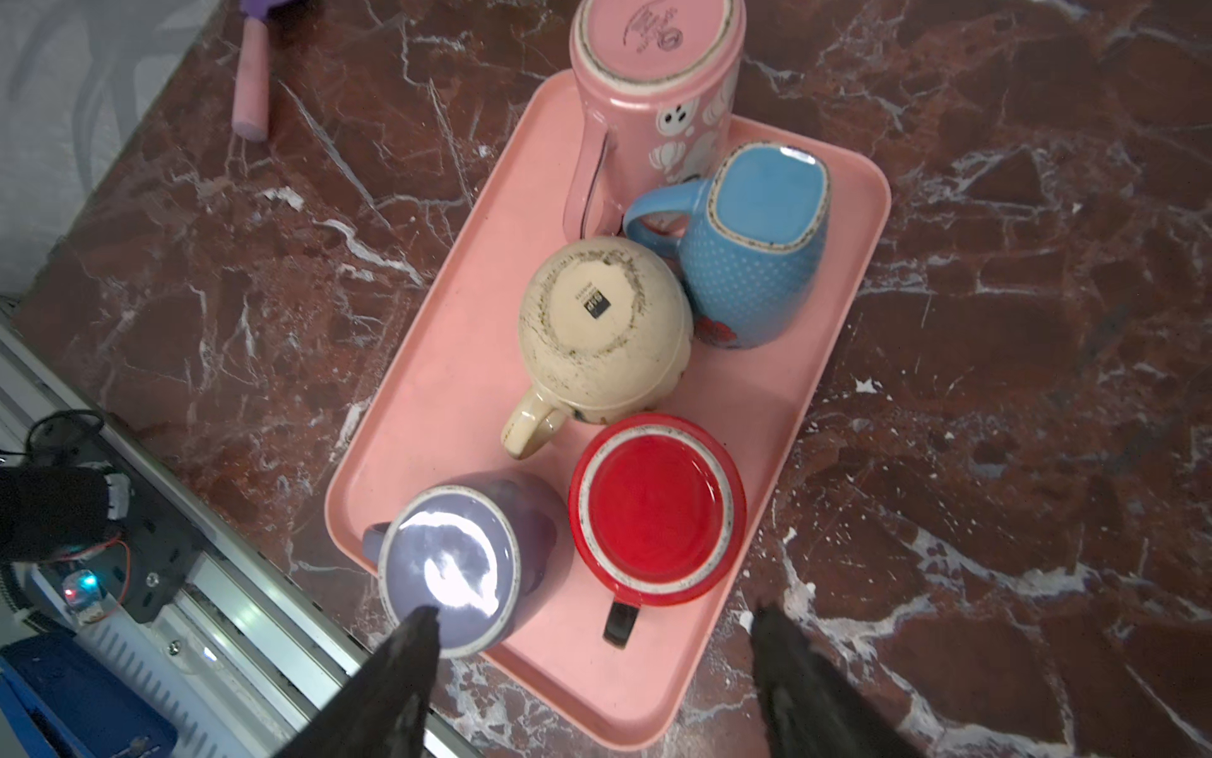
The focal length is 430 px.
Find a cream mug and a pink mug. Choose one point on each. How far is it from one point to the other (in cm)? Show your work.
Cream mug: pixel (603, 319), depth ≈ 21.2 cm
Pink mug: pixel (654, 51), depth ≈ 20.5 cm
Difference across the image ≈ 12.3 cm
Depth difference = 21.2 − 20.5 = 0.7 cm
Straight-line distance = √(difference across the image² + depth difference²) = √(12.3² + 0.7²) = 12.3 cm
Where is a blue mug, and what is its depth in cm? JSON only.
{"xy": [751, 248], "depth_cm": 19.0}
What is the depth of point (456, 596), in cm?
20.1
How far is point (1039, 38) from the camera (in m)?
0.29
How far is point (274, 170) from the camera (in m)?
0.39
